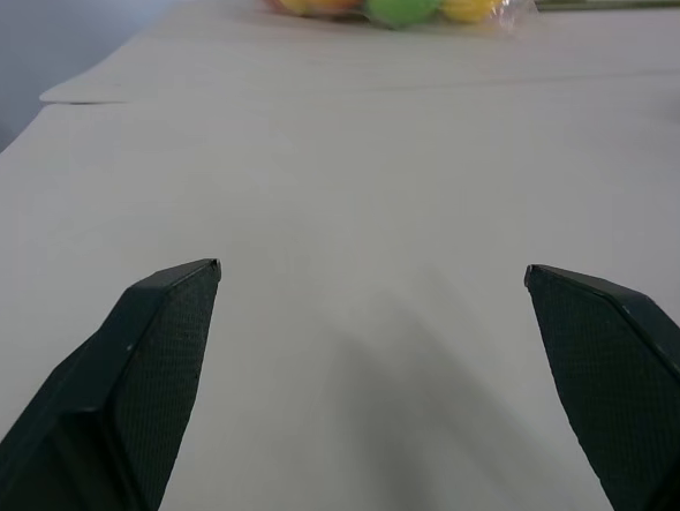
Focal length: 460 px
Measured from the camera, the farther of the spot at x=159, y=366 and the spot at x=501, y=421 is the spot at x=501, y=421.
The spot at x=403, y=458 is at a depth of 0.11 meters.
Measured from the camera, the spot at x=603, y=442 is 0.07 meters away.
